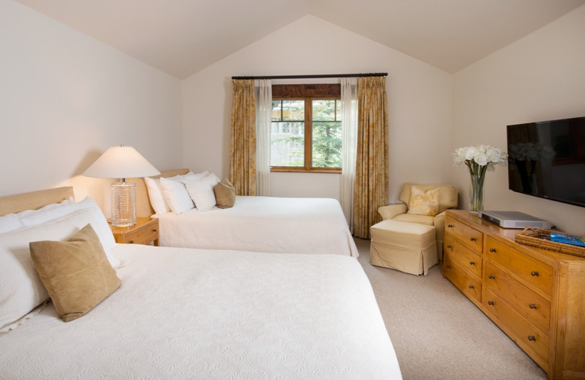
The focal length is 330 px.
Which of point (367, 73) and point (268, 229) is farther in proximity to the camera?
point (367, 73)

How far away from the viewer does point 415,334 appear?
7.58 feet

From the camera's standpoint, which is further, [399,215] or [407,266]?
[399,215]

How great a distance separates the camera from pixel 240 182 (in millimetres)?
4902

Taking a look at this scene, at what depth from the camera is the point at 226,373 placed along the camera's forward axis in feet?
3.32

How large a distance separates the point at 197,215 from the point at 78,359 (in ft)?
7.25

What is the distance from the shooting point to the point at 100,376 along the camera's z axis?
3.30ft

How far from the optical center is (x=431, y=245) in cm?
354

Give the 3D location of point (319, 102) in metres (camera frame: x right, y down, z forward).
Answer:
(0.41, -1.30, 4.89)

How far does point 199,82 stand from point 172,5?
196 centimetres

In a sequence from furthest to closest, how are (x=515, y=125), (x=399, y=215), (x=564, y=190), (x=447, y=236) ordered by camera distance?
(x=399, y=215), (x=447, y=236), (x=515, y=125), (x=564, y=190)

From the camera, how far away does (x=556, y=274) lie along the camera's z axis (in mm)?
1785

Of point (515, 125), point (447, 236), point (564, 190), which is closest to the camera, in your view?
point (564, 190)

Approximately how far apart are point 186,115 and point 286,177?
1.81 meters

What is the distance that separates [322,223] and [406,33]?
2.59 meters

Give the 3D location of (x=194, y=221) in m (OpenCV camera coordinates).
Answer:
(-0.95, 0.31, 3.20)

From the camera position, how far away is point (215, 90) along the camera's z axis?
4953 mm

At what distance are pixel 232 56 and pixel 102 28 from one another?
2.24m

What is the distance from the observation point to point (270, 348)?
1.14m

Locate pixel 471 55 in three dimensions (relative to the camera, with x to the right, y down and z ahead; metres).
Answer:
(2.07, -1.55, 3.80)

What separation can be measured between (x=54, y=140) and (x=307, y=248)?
2239 millimetres

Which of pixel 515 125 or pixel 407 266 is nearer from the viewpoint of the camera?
pixel 515 125

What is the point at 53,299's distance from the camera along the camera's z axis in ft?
4.50
